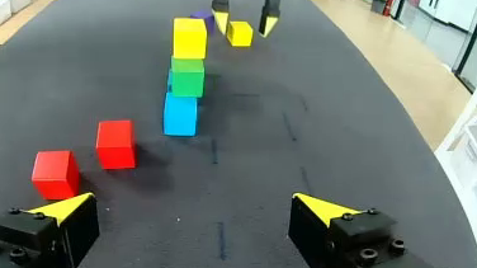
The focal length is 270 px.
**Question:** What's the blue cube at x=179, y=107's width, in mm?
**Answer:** 30

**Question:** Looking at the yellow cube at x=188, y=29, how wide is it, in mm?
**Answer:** 30

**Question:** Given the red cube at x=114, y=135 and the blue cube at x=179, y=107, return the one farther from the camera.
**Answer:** blue cube

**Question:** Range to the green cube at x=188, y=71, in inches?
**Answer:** 9.5

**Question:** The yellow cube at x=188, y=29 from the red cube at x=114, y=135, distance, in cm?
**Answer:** 11.4

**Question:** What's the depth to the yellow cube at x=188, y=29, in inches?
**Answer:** 9.4

